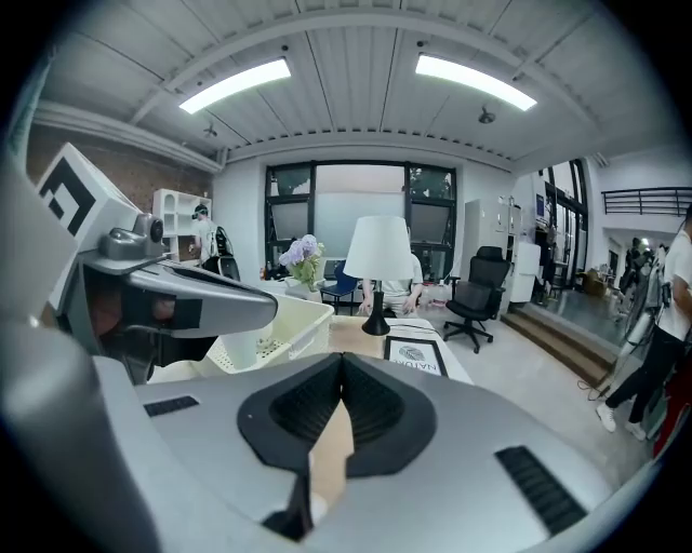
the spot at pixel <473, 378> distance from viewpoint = 1.08 metres.
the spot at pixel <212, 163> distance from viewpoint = 2.01 metres.
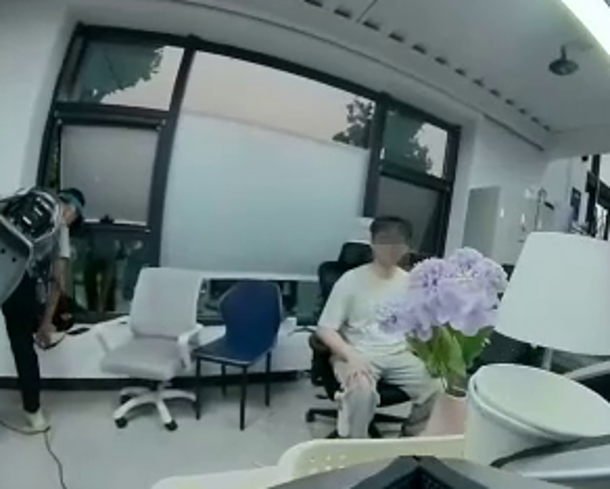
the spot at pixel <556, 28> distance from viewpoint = 1.64 metres.
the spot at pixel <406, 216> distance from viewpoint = 3.02 metres.
